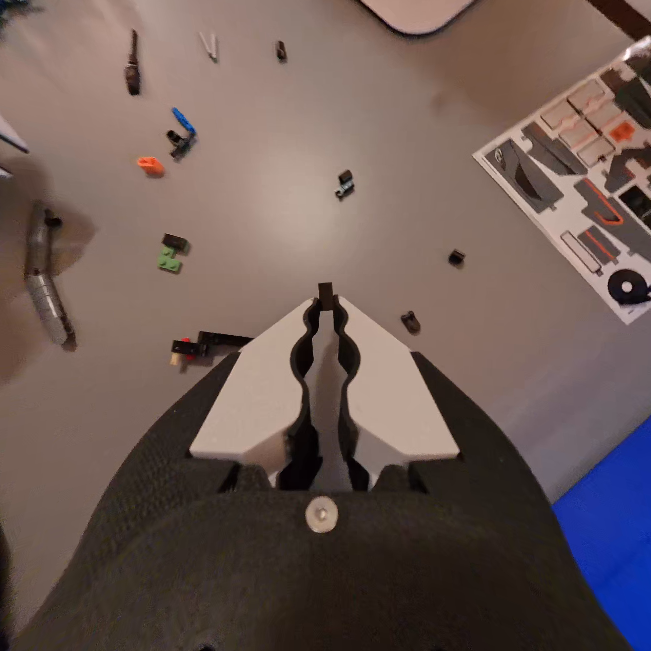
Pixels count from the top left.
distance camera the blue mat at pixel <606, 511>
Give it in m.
0.134 m
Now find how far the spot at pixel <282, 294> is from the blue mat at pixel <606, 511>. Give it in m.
0.210 m
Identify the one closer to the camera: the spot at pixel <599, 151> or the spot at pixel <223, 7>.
the spot at pixel <599, 151>
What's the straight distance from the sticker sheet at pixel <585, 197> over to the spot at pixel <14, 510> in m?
0.435 m
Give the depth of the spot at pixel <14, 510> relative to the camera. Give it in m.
0.179 m
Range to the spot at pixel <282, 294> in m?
0.191 m
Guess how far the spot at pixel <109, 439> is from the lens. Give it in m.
0.183 m
